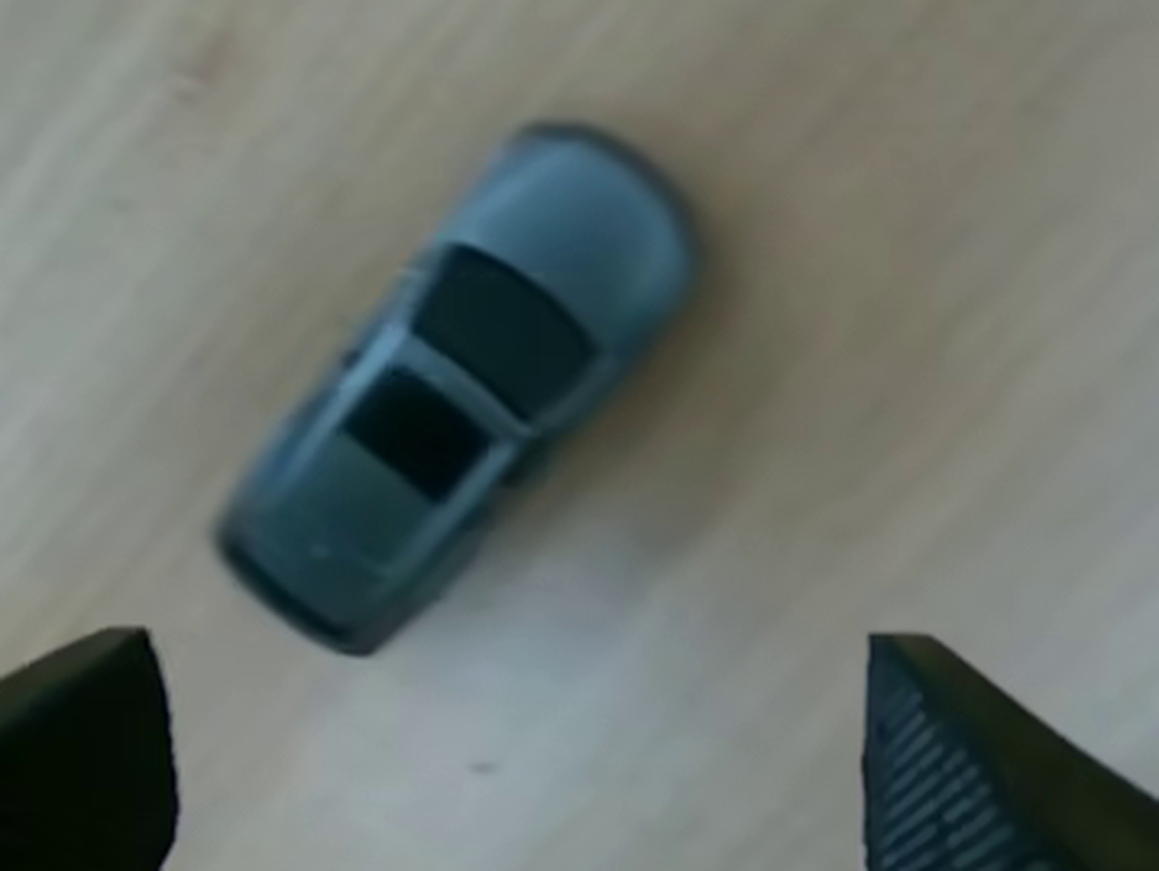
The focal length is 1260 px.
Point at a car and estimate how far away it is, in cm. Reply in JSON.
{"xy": [555, 276], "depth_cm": 13.9}
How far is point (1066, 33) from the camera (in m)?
0.14
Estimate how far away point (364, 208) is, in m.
0.15
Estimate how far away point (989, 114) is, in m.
0.15
